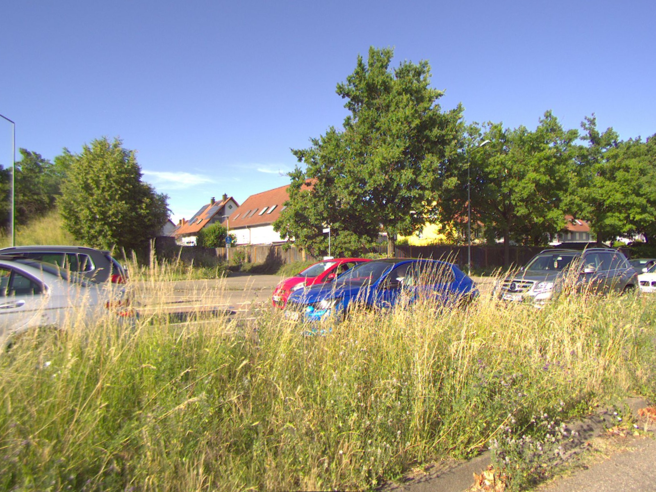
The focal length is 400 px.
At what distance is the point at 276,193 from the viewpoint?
56.4 metres

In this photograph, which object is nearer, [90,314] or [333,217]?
[90,314]

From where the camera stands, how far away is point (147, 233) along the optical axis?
2361cm

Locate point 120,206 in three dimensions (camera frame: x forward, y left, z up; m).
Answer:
(21.41, 11.06, 2.00)

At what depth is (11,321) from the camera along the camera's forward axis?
4.36 meters

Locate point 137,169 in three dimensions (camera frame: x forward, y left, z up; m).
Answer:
(22.95, 10.88, 4.17)

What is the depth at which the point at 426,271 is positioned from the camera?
4.68 meters

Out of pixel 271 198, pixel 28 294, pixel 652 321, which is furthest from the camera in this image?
pixel 271 198

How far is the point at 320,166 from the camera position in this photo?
82.7ft

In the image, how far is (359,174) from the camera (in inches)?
897

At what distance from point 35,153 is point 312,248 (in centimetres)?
3725

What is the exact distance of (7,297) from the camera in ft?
14.5

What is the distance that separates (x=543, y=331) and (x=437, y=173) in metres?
18.9

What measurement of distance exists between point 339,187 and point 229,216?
4272cm

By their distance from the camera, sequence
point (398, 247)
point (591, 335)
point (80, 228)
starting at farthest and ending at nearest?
point (398, 247)
point (80, 228)
point (591, 335)

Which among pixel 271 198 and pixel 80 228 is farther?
pixel 271 198

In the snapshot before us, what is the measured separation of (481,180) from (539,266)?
21181 mm

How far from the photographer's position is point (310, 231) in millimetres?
26902

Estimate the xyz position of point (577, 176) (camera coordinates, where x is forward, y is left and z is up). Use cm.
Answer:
(3087, -1894, 504)

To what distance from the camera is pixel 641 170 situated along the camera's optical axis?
35.0 metres

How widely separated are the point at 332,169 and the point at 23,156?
4028cm

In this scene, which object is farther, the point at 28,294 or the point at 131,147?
the point at 131,147

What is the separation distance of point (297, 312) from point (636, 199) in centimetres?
3594
